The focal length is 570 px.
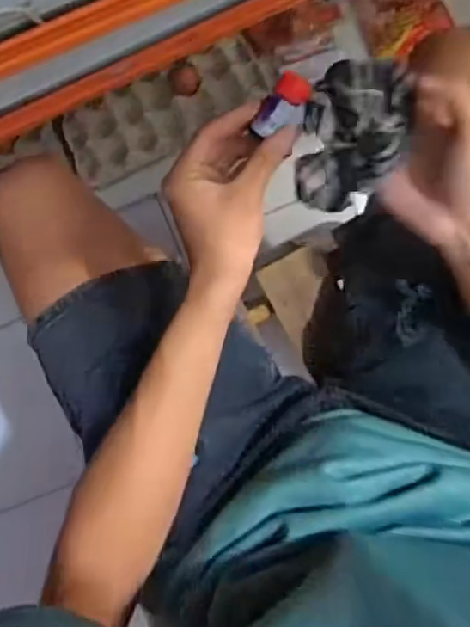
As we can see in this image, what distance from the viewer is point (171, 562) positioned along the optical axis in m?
0.470

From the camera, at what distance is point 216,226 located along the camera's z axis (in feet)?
1.348

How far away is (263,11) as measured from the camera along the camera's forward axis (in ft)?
1.742

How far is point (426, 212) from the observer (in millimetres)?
447

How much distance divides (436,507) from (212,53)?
23.62 inches

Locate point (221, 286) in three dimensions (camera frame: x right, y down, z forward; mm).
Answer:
(-11, -23, 423)

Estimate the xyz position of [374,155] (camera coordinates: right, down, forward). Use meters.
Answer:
(0.105, -0.123, 0.434)

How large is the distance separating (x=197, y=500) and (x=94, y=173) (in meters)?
0.506

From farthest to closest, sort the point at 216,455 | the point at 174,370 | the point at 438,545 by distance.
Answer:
the point at 216,455 → the point at 174,370 → the point at 438,545

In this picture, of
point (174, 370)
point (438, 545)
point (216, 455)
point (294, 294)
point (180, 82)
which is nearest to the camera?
point (438, 545)

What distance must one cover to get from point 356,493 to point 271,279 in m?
0.226

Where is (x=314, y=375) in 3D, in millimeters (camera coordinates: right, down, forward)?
(74, 52, 614)

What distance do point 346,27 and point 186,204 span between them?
582 mm

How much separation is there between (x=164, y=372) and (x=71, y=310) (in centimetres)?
11.8

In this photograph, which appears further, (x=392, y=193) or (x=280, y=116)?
(x=392, y=193)

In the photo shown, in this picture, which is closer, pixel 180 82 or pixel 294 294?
pixel 294 294

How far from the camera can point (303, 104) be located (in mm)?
398

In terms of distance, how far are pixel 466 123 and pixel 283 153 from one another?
128 millimetres

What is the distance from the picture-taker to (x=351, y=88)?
409 millimetres

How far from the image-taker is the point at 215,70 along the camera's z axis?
2.487 feet

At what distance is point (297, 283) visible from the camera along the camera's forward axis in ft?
1.922

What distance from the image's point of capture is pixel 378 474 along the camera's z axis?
0.422 meters

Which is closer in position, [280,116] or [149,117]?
[280,116]
